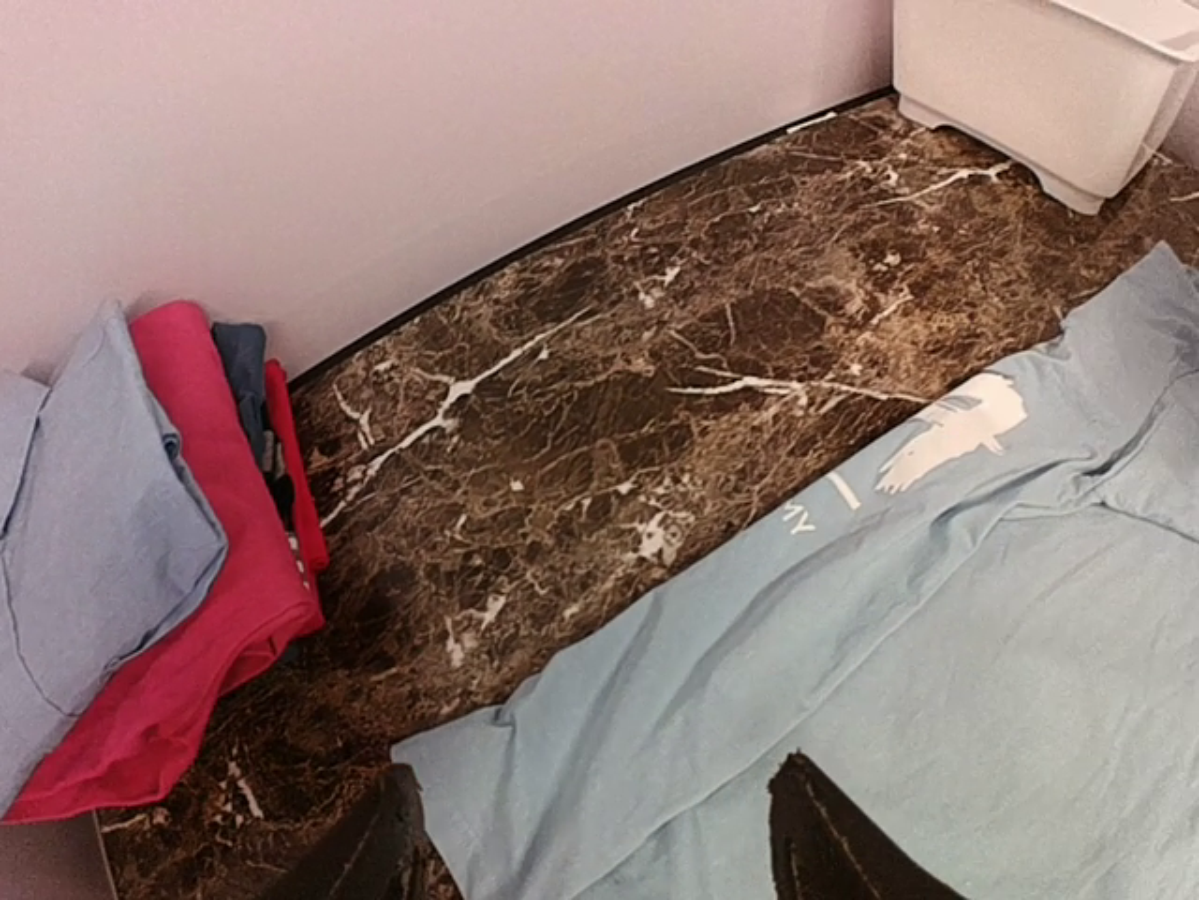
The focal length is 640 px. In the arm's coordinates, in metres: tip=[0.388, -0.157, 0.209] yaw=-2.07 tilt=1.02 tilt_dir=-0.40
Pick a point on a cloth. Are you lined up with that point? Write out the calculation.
Cloth: at (960, 623)
Where the gripper would land, going straight down: (664, 819)
Offset right in the picture ≈ 0.148 m
Offset up in the picture ≈ 0.074 m
Picture right, in the arm's axes = (cos(yaw), sin(yaw)) = (cos(-2.07), sin(-2.07)) = (-0.479, -0.878)
Picture up, in the arm's axes = (-sin(yaw), cos(yaw)) = (0.878, -0.479)
Move = offset right × picture right + offset up × picture up = 0.148 × (-0.479, -0.878) + 0.074 × (0.878, -0.479) = (-0.006, -0.165) m
Goal = tip + move = (0.388, -0.157) + (-0.006, -0.165) = (0.382, -0.322) m
Distance to move = √((-0.006)² + (-0.165)²) = 0.165 m
Lined up (within 0.02 m)? 0.165 ≥ 0.02, so no
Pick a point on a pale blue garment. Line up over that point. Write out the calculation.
Pale blue garment: at (115, 544)
Where the gripper would land, going straight down: (664, 819)
Offset right in the picture ≈ -0.211 m
Offset up in the picture ≈ 0.084 m
Picture right, in the arm's axes = (cos(yaw), sin(yaw)) = (cos(-2.07), sin(-2.07)) = (-0.479, -0.878)
Picture up, in the arm's axes = (-sin(yaw), cos(yaw)) = (0.878, -0.479)
Move = offset right × picture right + offset up × picture up = -0.211 × (-0.479, -0.878) + 0.084 × (0.878, -0.479) = (0.175, 0.145) m
Goal = tip + move = (0.388, -0.157) + (0.175, 0.145) = (0.563, -0.012) m
Distance to move = √(0.175² + 0.145²) = 0.227 m
Lined up to begin with (within 0.02 m)? 0.227 ≥ 0.02, so no
